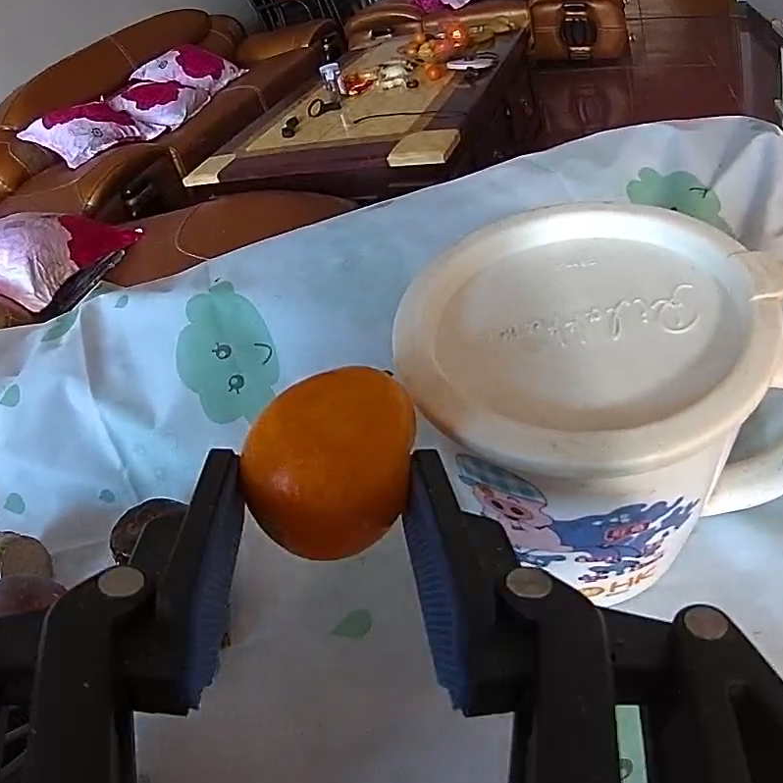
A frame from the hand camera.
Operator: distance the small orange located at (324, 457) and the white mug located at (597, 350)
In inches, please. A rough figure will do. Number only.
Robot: 3
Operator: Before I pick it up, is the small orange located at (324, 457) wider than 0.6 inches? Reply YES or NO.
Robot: YES
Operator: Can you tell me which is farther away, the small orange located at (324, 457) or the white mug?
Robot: white mug
